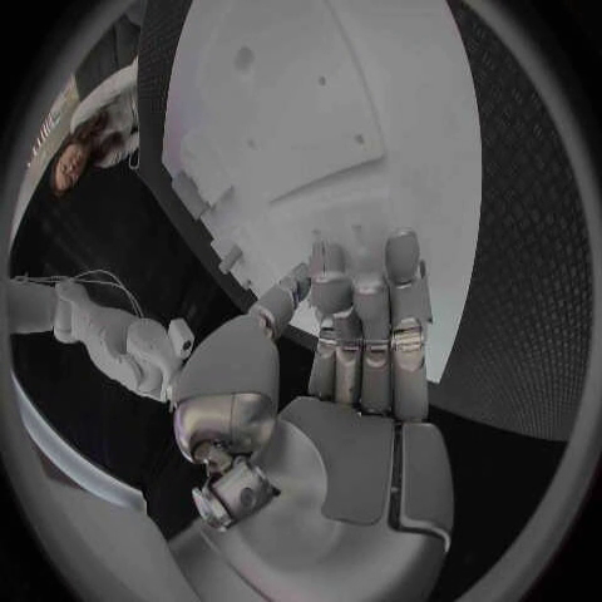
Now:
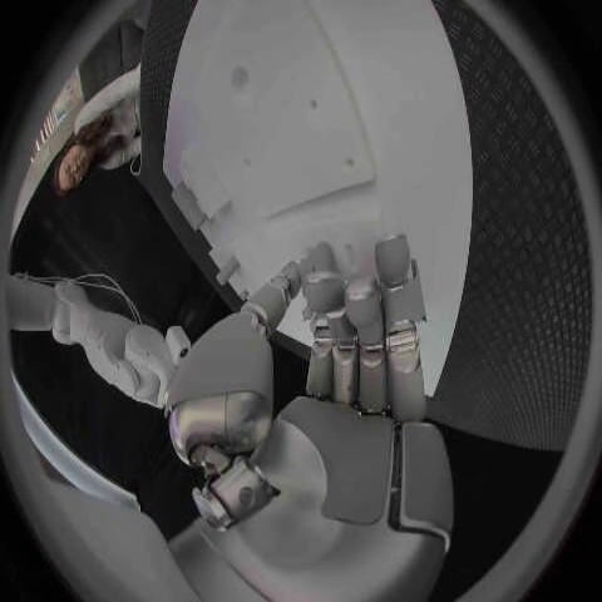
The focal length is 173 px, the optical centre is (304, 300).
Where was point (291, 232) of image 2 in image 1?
[297, 215]
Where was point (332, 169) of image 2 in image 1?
[341, 147]
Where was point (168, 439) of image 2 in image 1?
[172, 435]
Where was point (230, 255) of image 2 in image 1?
[232, 243]
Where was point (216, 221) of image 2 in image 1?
[218, 208]
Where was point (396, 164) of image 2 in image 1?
[407, 142]
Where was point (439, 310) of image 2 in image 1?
[448, 293]
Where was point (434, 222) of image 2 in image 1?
[445, 202]
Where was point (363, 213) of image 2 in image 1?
[372, 192]
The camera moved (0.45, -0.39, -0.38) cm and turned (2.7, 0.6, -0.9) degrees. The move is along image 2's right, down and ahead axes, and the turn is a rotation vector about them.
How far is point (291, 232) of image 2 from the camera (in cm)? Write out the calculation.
In image 1: (297, 215)
Lens distortion: too large to triangulate
Estimated depth ~ 14.4 cm
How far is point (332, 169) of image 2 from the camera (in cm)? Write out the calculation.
In image 1: (341, 147)
Lens distortion: too large to triangulate
Estimated depth ~ 8.6 cm
